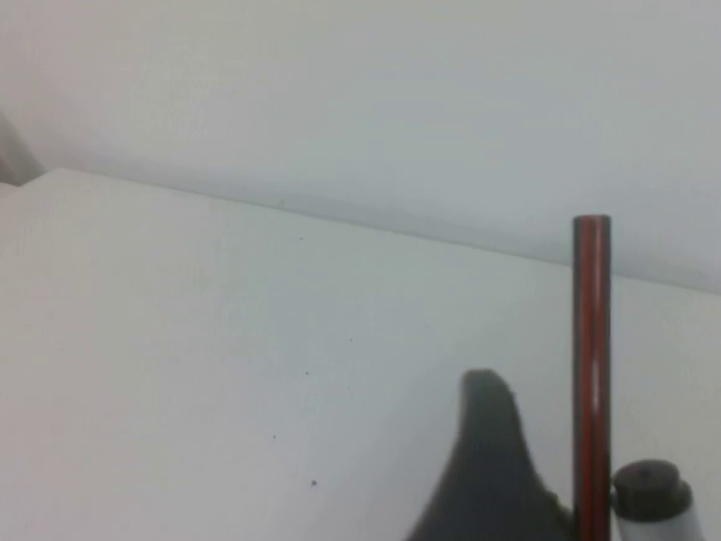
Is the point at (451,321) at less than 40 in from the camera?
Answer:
yes
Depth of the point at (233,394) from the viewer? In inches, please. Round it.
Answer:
18 in
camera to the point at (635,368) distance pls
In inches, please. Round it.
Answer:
16 in
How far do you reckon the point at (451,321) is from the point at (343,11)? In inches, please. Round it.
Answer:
8 in
